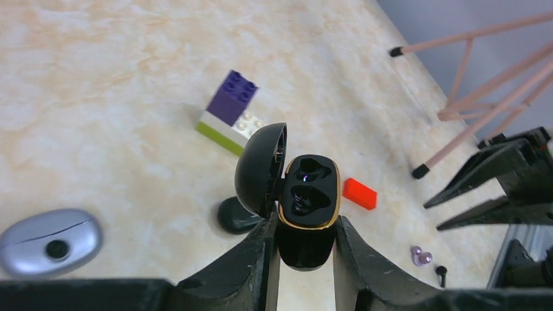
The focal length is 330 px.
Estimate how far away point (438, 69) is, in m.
0.751
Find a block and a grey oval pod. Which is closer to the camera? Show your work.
Block: pixel (227, 106), depth ≈ 31.8 cm
Grey oval pod: pixel (51, 242), depth ≈ 23.1 cm
Compare the depths: 23.1 < 31.8
Closer to the camera: grey oval pod
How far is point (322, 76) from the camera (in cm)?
52.5
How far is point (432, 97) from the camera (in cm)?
70.7
